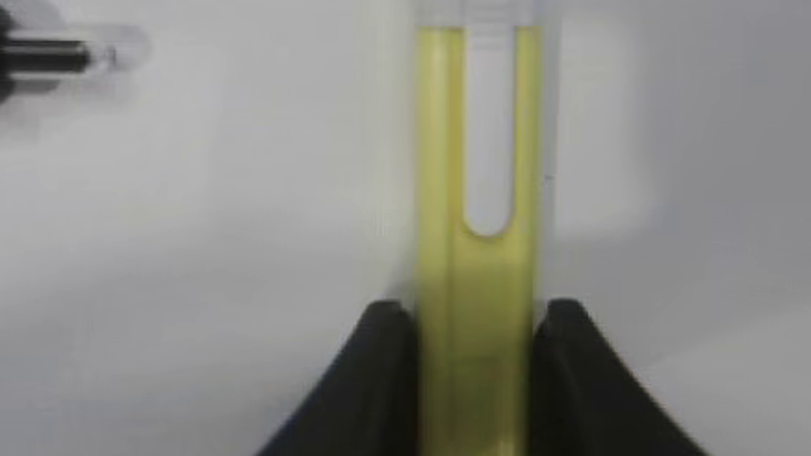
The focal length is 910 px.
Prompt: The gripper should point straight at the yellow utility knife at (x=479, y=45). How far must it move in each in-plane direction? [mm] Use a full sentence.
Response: In the wrist camera view, aligning the jaws with the yellow utility knife at (x=479, y=45) takes a move of 2 mm right and 37 mm up.

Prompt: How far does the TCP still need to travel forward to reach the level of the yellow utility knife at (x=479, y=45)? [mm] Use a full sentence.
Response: Ignoring sideways offset, the yellow utility knife at (x=479, y=45) is ahead of the fingertips along the approach axis by 7 mm.

